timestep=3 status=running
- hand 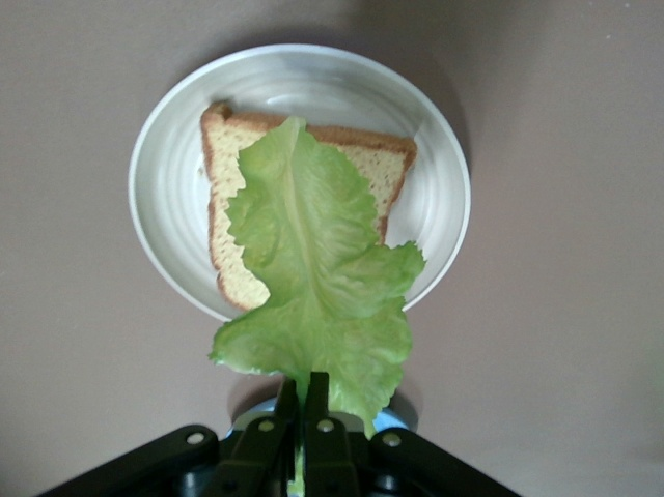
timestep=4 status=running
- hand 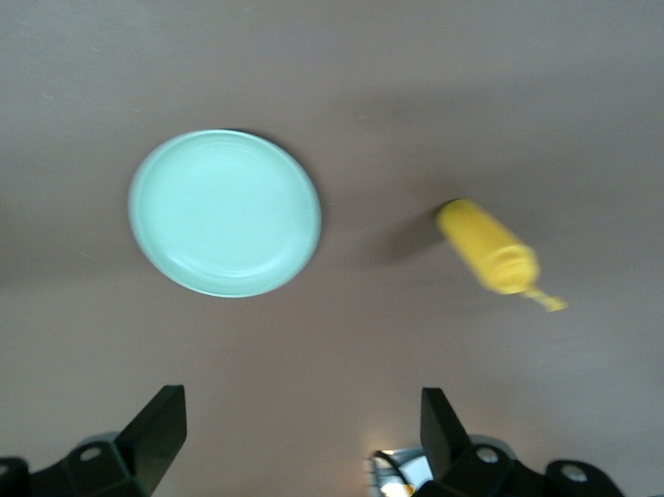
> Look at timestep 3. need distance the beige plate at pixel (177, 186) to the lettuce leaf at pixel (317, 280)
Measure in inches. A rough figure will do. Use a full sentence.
The segment joining the beige plate at pixel (177, 186) and the lettuce leaf at pixel (317, 280) has a length of 5 inches.
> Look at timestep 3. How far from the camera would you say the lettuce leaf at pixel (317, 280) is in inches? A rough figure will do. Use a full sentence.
The camera is separated from the lettuce leaf at pixel (317, 280) by 6 inches.
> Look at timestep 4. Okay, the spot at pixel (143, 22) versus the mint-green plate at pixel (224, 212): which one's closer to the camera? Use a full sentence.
In the comparison between the spot at pixel (143, 22) and the mint-green plate at pixel (224, 212), the closer to the camera is the spot at pixel (143, 22).
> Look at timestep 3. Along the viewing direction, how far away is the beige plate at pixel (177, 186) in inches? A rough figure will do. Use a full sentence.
In camera coordinates, the beige plate at pixel (177, 186) has a depth of 9 inches.
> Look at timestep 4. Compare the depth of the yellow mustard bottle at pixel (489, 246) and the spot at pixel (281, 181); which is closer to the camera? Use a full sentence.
Of the spot at pixel (281, 181) and the yellow mustard bottle at pixel (489, 246), the one nearer the lens is the yellow mustard bottle at pixel (489, 246).
